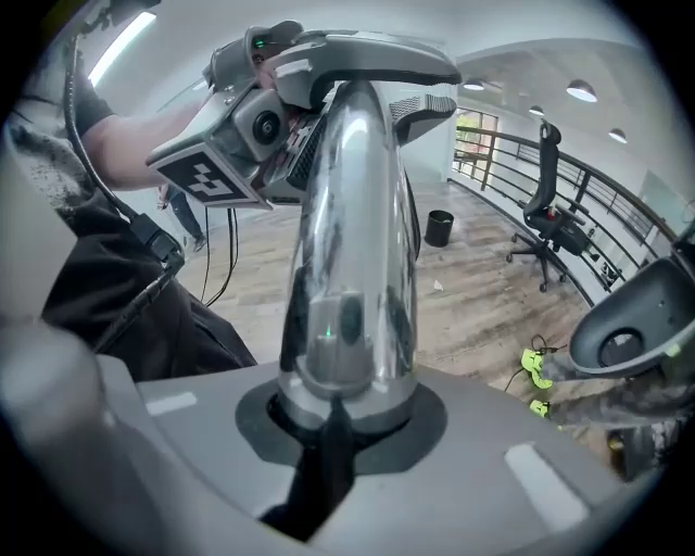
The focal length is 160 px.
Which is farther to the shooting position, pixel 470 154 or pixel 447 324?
pixel 470 154

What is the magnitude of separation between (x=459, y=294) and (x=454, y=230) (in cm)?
80.3

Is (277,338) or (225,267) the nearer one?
(277,338)

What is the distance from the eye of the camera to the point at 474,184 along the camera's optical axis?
6.954 feet

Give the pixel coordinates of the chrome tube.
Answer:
(353, 239)

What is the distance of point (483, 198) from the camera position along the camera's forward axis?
183.8 cm

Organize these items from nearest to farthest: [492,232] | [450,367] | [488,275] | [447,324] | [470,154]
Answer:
1. [450,367]
2. [447,324]
3. [488,275]
4. [492,232]
5. [470,154]

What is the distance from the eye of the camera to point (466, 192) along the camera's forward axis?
2073 millimetres

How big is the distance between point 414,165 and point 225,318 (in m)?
3.219

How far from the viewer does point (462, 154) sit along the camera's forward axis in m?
2.198

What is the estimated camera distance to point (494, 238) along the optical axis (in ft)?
4.255

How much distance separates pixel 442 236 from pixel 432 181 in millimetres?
1921

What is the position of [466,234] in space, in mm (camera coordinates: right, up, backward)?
(1151, 394, -1387)

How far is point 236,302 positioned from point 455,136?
3.724 metres

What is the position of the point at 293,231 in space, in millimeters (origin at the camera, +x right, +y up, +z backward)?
(-645, 493, -1824)

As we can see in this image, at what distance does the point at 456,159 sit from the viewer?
228.3 centimetres

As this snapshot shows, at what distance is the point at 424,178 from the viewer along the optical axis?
2.495 metres

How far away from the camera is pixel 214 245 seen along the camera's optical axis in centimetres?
188.6
